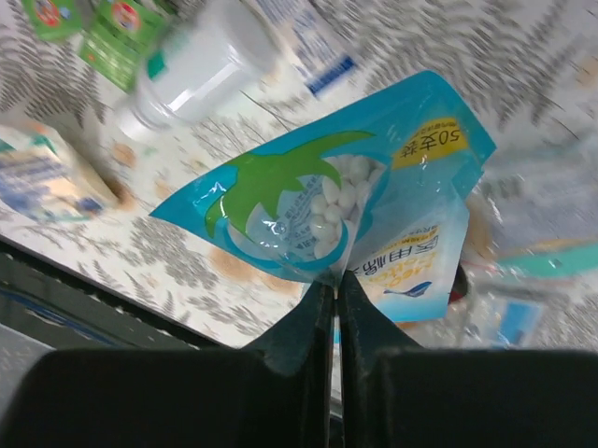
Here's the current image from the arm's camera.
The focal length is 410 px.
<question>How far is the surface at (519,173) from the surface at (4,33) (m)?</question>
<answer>0.339m.</answer>
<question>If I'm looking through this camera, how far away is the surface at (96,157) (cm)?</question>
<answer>32.1cm.</answer>
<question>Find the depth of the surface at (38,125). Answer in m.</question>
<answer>0.269m.</answer>
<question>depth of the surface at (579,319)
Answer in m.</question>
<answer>0.283m.</answer>
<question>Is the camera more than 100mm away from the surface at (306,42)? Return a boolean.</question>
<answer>True</answer>
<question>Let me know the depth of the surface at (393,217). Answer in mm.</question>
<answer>126mm.</answer>
